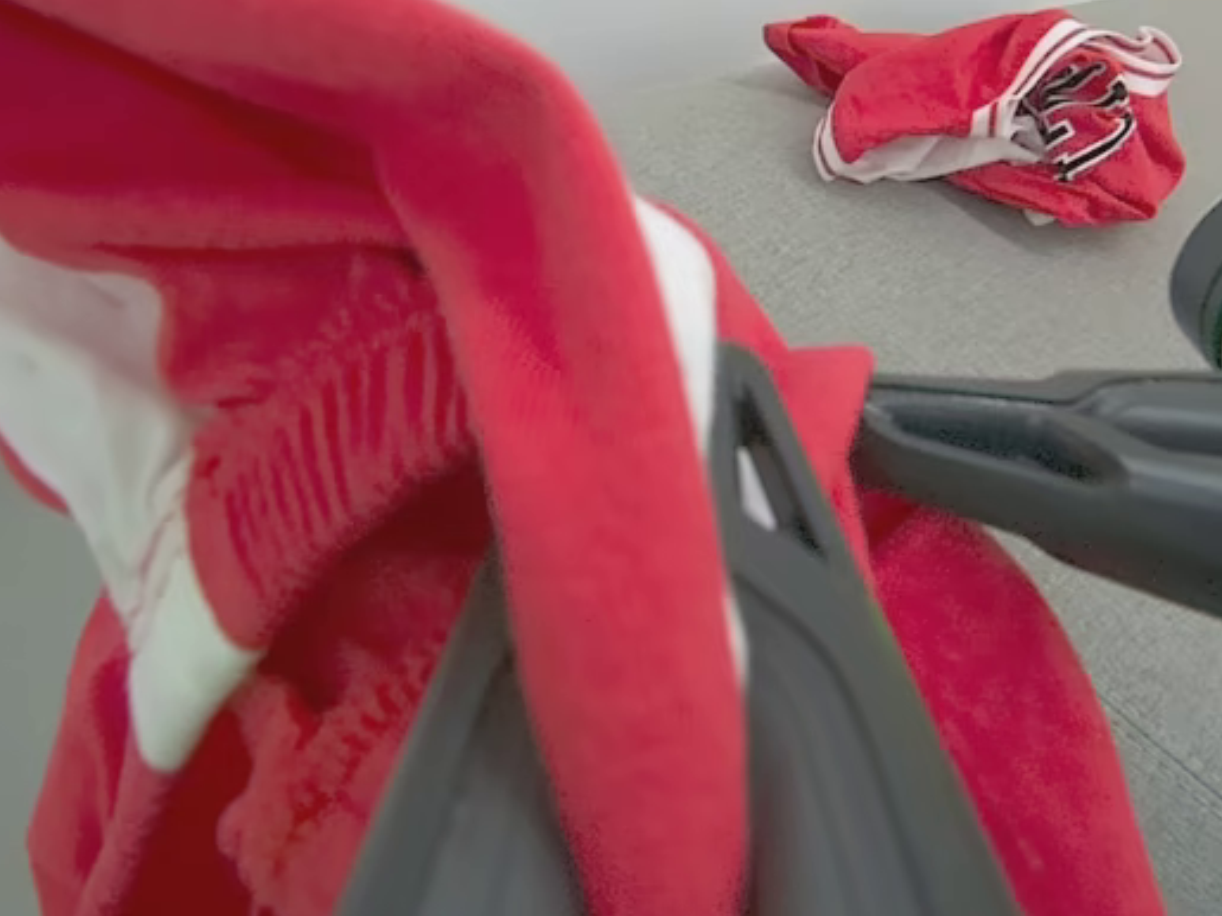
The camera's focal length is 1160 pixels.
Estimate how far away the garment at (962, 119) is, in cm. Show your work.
Physical size: about 17.9 cm
Endpoints: (819, 122), (1167, 115)
Size in the image = sqrt((1167 - 819)^2 + (122 - 115)^2) = 348 px
Distance from the camera = focal length * physical size / size in the image = 1160 * 17.9 / 348 = 59.7 cm
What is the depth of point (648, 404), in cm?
7.5
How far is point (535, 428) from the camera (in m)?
0.075
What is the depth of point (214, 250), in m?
0.110
